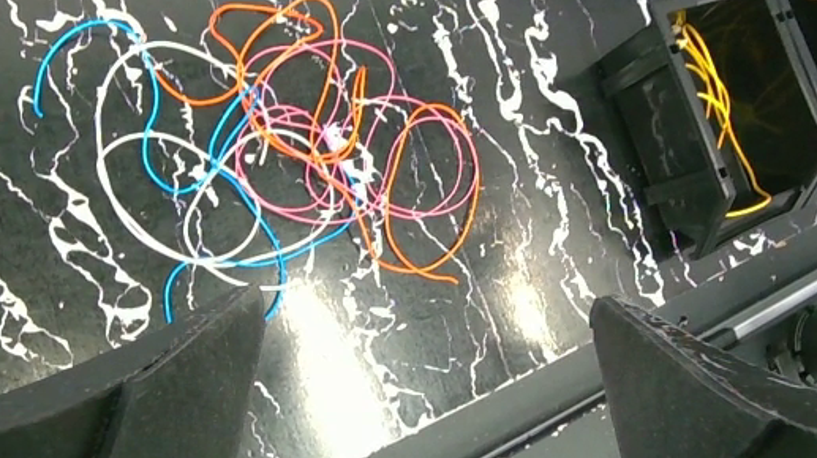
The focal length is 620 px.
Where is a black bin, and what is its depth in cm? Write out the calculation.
Position in the image: (790, 142)
Edge pixels: (636, 151), (804, 66)
Apparent span = √((804 - 636)² + (151 - 66)²) = 188 px
Real span ≈ 13.5 cm
Depth = focal length × real span / apparent span = 620 × 13.5 / 188 = 44.5 cm
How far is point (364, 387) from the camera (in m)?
0.381
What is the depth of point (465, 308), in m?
0.412
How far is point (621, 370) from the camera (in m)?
0.132
